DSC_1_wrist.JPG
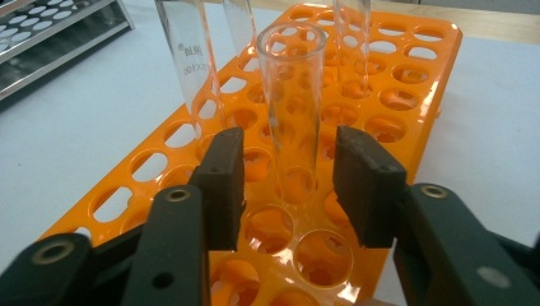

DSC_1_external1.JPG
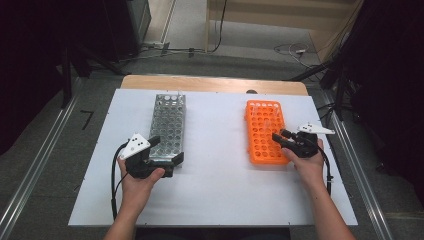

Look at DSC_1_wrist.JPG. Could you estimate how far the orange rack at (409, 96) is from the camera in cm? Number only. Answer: 14.1
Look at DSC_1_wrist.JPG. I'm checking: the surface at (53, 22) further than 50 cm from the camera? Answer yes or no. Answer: no
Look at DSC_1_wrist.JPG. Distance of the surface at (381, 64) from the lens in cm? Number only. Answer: 16.1
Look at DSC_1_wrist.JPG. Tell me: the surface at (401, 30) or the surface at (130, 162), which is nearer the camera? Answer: surface at (130, 162)
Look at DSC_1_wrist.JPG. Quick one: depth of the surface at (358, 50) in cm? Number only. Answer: 12.8
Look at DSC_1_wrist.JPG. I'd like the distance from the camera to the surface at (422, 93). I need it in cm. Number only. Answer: 13.9
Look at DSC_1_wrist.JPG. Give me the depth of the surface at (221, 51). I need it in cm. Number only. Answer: 28.5
